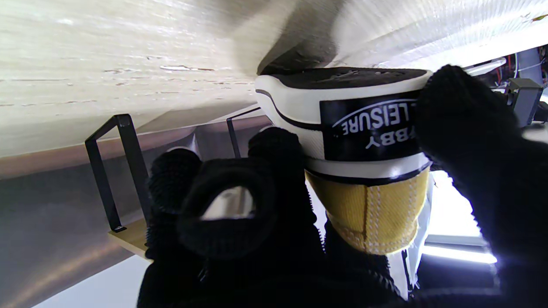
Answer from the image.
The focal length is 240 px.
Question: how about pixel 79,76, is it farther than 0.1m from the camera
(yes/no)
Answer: yes

